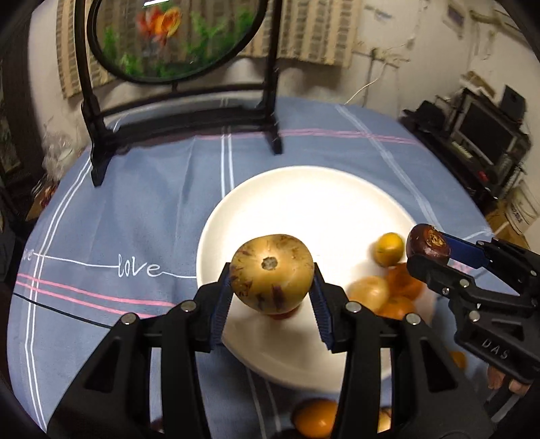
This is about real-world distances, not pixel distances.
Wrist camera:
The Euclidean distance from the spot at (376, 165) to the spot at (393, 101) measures 1029 mm.
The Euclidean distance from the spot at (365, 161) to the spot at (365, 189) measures 112 mm.
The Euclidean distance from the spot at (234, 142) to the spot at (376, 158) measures 270 mm.
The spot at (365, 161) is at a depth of 338 mm.
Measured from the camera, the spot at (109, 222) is 218 mm away.
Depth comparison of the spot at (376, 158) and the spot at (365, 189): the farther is the spot at (376, 158).
